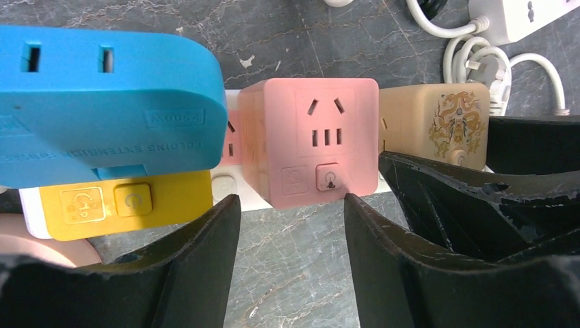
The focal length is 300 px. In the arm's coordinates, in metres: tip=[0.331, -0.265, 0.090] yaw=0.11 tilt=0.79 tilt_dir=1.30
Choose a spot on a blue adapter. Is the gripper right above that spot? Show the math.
Blue adapter: pixel (113, 112)
Spot straight below the gripper: (290, 201)
Offset right in the image ≈ -0.064 m
Offset up in the image ≈ 0.044 m
Image right, in the arm's axes = (cos(yaw), sin(yaw)) = (cos(0.11), sin(0.11)) = (0.994, 0.110)
Image up, in the arm's axes = (-sin(yaw), cos(yaw)) = (-0.110, 0.994)
Move = offset right × image right + offset up × image up = -0.064 × (0.994, 0.110) + 0.044 × (-0.110, 0.994) = (-0.068, 0.037) m
Target = tip + move = (0.331, -0.265) + (-0.068, 0.037) = (0.263, -0.228) m
Length of the move = √((-0.068)² + 0.037²) = 0.077 m
Lined up (within 0.02 m)? 0.077 ≥ 0.02, so no
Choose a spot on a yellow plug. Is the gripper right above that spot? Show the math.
Yellow plug: pixel (109, 206)
Spot straight below the gripper: (290, 201)
Offset right in the image ≈ -0.076 m
Offset up in the image ≈ 0.010 m
Image right, in the arm's axes = (cos(yaw), sin(yaw)) = (cos(0.11), sin(0.11)) = (0.994, 0.110)
Image up, in the arm's axes = (-sin(yaw), cos(yaw)) = (-0.110, 0.994)
Move = offset right × image right + offset up × image up = -0.076 × (0.994, 0.110) + 0.010 × (-0.110, 0.994) = (-0.077, 0.002) m
Target = tip + move = (0.331, -0.265) + (-0.077, 0.002) = (0.254, -0.263) m
Length of the move = √((-0.077)² + 0.002²) = 0.077 m
Lined up (within 0.02 m)? 0.077 ≥ 0.02, so no
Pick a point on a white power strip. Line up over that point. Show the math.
White power strip: pixel (518, 17)
Spot straight below the gripper: (290, 201)
Offset right in the image ≈ 0.223 m
Offset up in the image ≈ 0.124 m
Image right, in the arm's axes = (cos(yaw), sin(yaw)) = (cos(0.11), sin(0.11)) = (0.994, 0.110)
Image up, in the arm's axes = (-sin(yaw), cos(yaw)) = (-0.110, 0.994)
Move = offset right × image right + offset up × image up = 0.223 × (0.994, 0.110) + 0.124 × (-0.110, 0.994) = (0.208, 0.148) m
Target = tip + move = (0.331, -0.265) + (0.208, 0.148) = (0.539, -0.117) m
Length of the move = √(0.208² + 0.148²) = 0.255 m
Lined up to begin with (within 0.02 m)? 0.255 ≥ 0.02, so no
